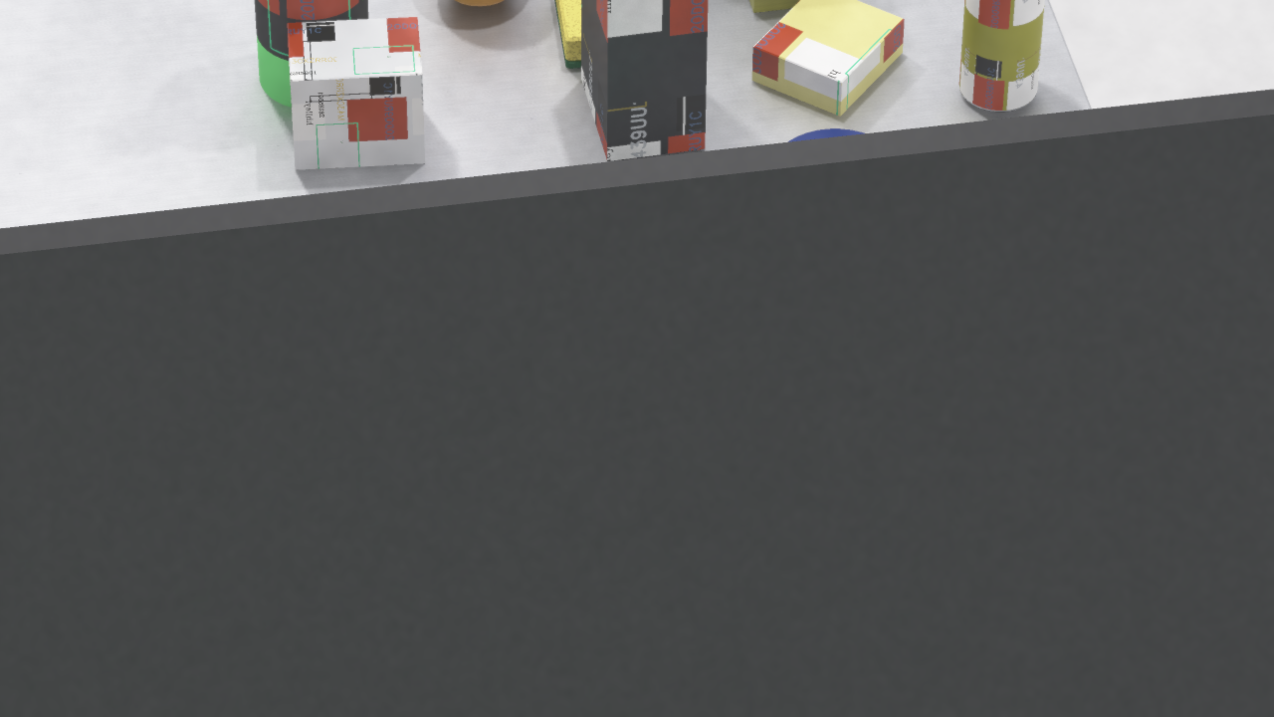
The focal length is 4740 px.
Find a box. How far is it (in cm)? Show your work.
Position in the image: (356, 93)
Edges: (353, 20), (360, 166)
Size in the image = √((360 − 353)² + (166 − 20)²) = 146 px
Physical size ≈ 9.7 cm
Depth = focal length × physical size / size in the image = 4740 × 9.7 / 146 = 314.9 cm
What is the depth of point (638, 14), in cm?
307.5
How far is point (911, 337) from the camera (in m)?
2.49
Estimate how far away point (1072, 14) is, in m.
4.57
